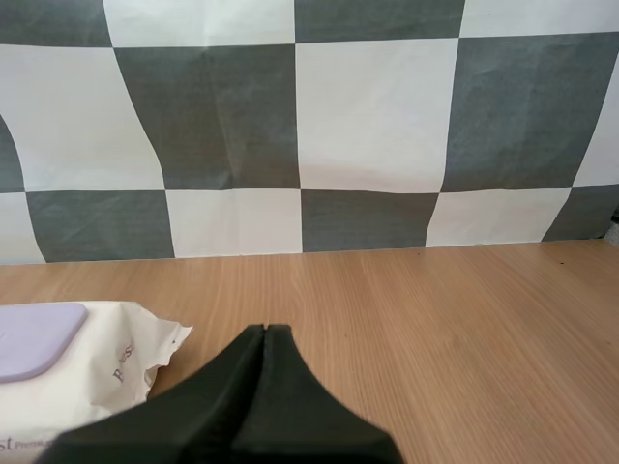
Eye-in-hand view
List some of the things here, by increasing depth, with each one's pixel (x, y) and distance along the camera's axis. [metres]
1. white wet wipes pack: [109, 365]; 0.229 m
2. checkered backdrop sheet: [130, 129]; 0.384 m

